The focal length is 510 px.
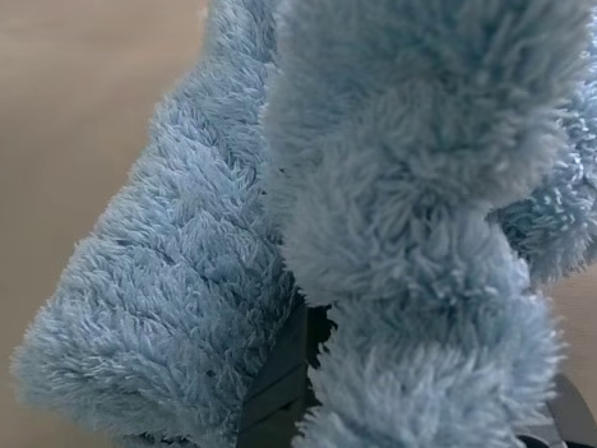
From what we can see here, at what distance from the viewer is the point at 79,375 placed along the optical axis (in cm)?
7.9

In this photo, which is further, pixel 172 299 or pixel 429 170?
pixel 172 299

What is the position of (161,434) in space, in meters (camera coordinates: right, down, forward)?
(-0.022, 0.034, 0.082)

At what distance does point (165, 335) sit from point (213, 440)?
0.71 inches

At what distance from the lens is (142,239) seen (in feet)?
0.290

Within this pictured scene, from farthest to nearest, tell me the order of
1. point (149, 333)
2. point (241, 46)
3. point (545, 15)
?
point (241, 46), point (149, 333), point (545, 15)

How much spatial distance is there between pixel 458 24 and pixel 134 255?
0.201 ft

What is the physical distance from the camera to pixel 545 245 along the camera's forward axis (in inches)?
2.54

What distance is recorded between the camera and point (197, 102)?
0.347 feet

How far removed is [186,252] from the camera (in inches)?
3.42

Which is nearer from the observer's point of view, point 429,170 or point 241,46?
point 429,170

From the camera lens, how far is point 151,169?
0.098 meters

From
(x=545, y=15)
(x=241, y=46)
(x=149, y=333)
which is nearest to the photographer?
(x=545, y=15)

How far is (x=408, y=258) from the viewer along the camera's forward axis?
54 mm

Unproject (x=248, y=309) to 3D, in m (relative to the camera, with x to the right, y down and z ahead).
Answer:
(-0.008, 0.014, 0.084)

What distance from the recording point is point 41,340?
82mm

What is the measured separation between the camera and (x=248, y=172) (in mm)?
96

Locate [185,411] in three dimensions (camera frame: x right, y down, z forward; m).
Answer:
(-0.017, 0.028, 0.077)

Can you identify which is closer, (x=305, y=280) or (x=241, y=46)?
(x=305, y=280)

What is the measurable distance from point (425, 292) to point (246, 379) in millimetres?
38

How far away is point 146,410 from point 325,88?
5.5cm

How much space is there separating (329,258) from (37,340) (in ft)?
0.174
